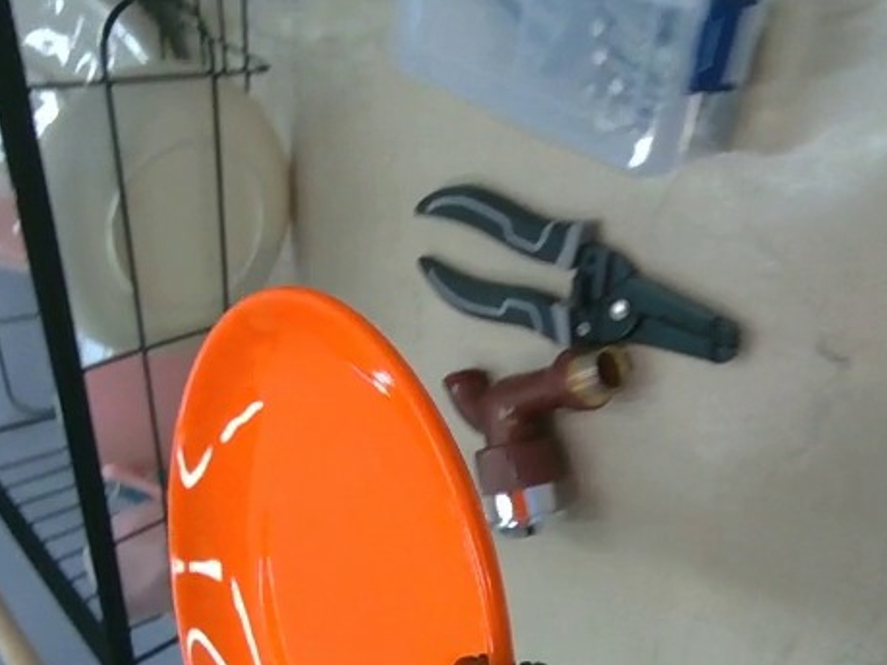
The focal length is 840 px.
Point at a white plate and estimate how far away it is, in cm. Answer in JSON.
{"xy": [161, 111], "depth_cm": 38.7}
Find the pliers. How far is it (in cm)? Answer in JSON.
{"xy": [617, 308], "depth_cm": 32.3}
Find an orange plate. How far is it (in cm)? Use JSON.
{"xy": [333, 546], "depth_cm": 19.2}
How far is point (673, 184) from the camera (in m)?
0.30
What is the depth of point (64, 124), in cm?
36.1
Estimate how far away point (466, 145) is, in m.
0.37
